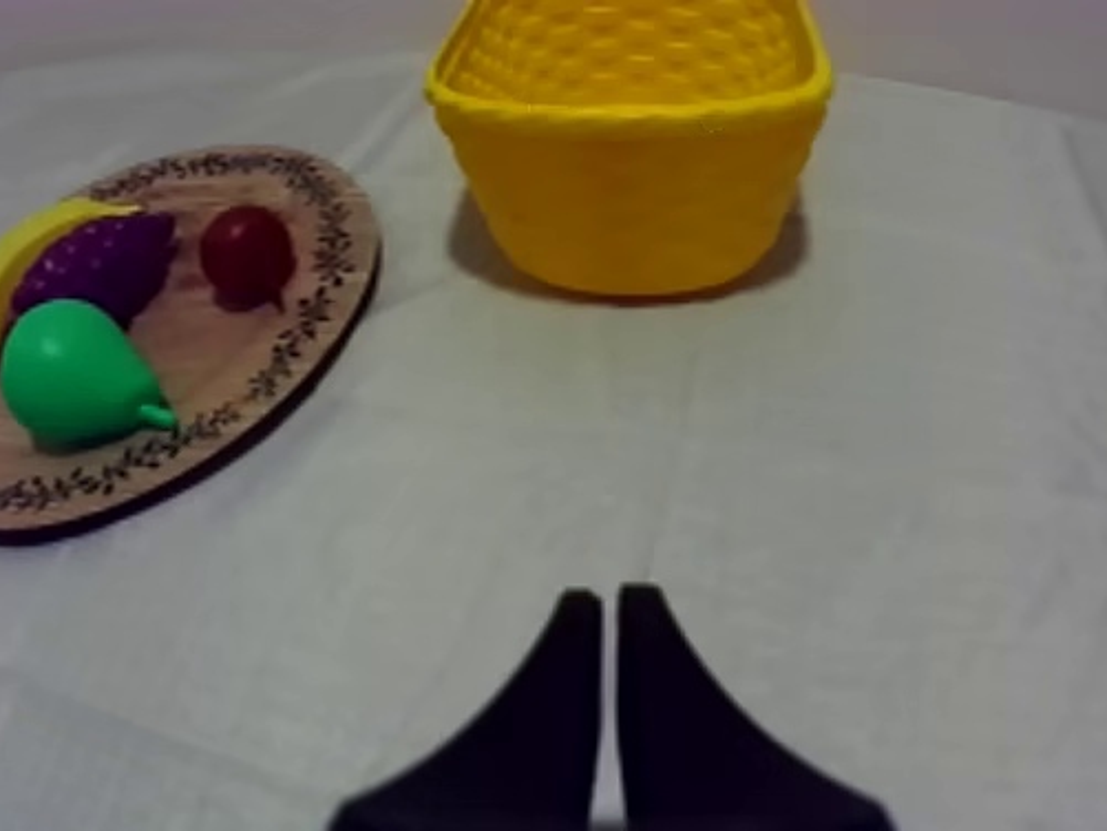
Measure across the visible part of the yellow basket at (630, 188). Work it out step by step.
True span ≈ 15.2 cm
Edges: (454, 148), (809, 148)
Apparent span = 809 − 454 = 355 px
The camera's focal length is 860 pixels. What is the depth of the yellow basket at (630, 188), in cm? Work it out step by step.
Depth = focal length × true span / apparent span = 860 × 15.2 / 355 = 36.8 cm
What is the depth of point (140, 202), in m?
0.47
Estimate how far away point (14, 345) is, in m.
0.30
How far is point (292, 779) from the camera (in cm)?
24.2
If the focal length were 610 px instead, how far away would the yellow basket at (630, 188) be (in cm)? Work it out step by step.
Depth = focal length × true span / apparent span = 610 × 15.2 / 355 = 26.1 cm
